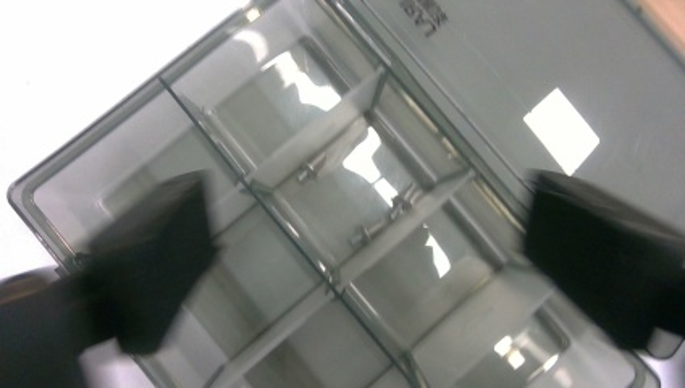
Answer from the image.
Checking: how far is the point located at [561, 128] from my camera right now, in inches? Digits only.
Answer:
6.5
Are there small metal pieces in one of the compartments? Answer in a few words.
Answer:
Yes, there are
I'd like to know the distance between the point located at [561, 128] and the point located at [340, 219]. (Unit: inches) Digits only.
Answer:
4.4
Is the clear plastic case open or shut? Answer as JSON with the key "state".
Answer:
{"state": "open"}
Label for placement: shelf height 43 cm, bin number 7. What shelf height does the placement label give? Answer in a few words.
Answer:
43 cm
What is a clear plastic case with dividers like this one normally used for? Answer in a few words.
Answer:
Sorting and storing small parts
Q: distance between pixel [146, 306] and pixel [535, 372], in inches? Digits only.
Answer:
6.6
